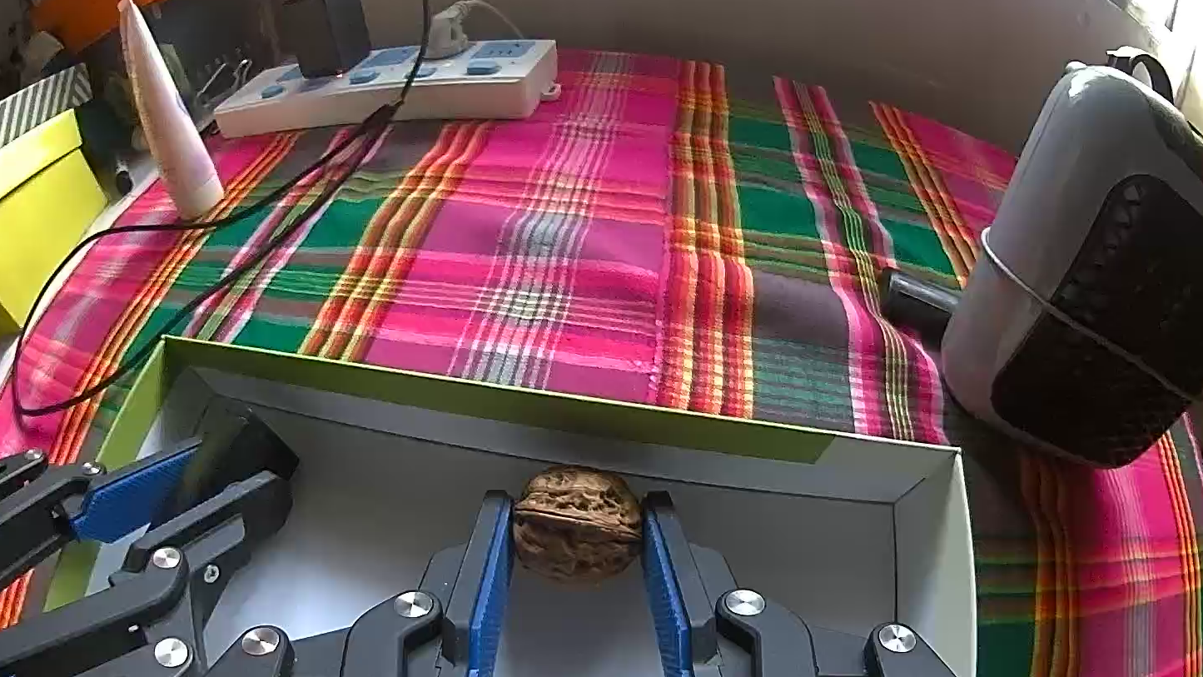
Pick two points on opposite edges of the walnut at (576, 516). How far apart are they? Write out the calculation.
Physical size ≈ 2.6 cm
Edges: (576, 466), (576, 580)
Size in the image = 580 - 466 = 114 px
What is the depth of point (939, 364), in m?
0.155
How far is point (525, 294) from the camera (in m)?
0.180
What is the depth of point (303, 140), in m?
0.272
